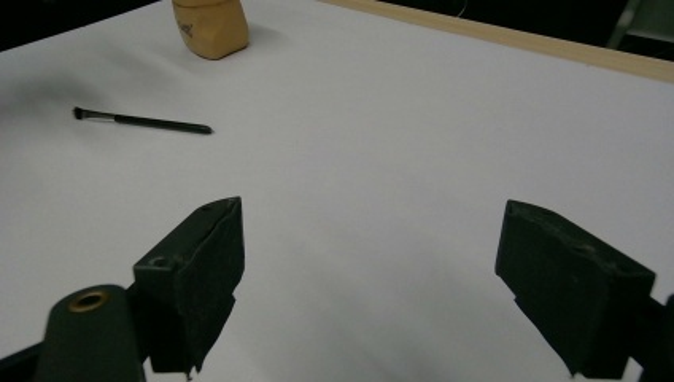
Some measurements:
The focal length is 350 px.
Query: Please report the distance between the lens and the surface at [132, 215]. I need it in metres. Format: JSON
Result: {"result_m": 0.233}
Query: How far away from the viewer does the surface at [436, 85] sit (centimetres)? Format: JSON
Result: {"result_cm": 31.0}
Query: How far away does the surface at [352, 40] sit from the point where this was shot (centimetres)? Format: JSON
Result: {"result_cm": 39.1}
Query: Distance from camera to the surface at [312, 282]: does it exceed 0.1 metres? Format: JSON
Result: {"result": true}
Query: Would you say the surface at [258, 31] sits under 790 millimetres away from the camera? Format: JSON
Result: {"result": true}
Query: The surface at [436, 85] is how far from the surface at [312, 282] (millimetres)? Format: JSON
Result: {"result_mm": 217}
